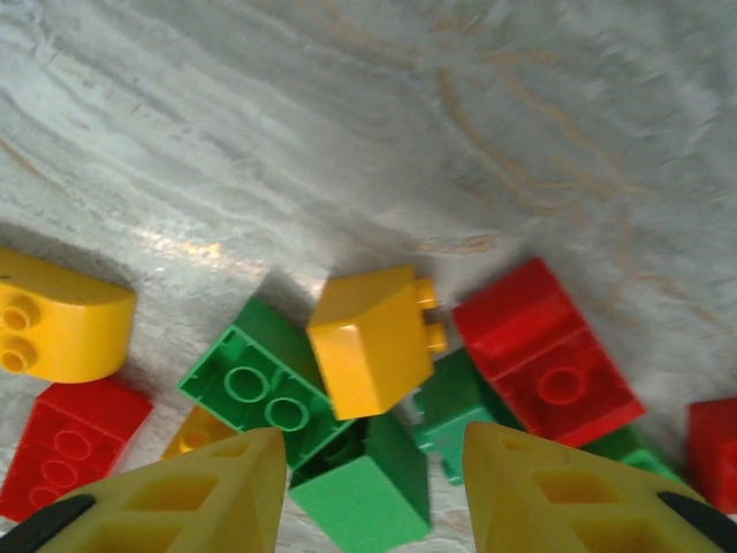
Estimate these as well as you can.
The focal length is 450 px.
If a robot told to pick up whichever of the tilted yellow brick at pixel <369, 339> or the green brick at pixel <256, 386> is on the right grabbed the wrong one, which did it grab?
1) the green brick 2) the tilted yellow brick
1
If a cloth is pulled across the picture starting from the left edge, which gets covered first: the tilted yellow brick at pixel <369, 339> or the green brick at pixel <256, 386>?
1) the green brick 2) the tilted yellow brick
1
